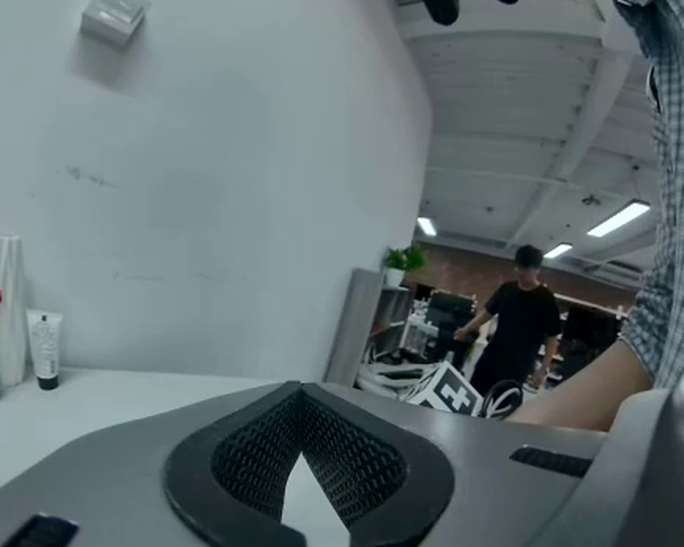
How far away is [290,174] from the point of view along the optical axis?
610 millimetres

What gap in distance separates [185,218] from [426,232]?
15.004ft

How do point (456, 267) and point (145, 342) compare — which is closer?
point (145, 342)

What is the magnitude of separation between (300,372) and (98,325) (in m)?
0.738

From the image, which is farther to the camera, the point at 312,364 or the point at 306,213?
the point at 312,364

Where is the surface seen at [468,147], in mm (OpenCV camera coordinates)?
(1429, -1346, 2373)

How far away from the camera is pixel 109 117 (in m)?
0.219

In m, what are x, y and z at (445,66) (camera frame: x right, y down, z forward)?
(0.836, -1.501, 1.424)

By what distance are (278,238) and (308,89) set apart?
1.480 feet

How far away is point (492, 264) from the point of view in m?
4.383

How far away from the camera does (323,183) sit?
2.464ft

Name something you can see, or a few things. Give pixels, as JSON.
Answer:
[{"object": "standing person", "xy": [520, 323]}]

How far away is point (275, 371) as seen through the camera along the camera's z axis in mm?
753

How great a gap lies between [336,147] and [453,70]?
1544 mm

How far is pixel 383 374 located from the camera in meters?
1.055

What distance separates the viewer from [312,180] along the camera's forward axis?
27.51 inches

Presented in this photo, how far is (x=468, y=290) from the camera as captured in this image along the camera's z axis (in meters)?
4.479

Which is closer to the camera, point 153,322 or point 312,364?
point 153,322
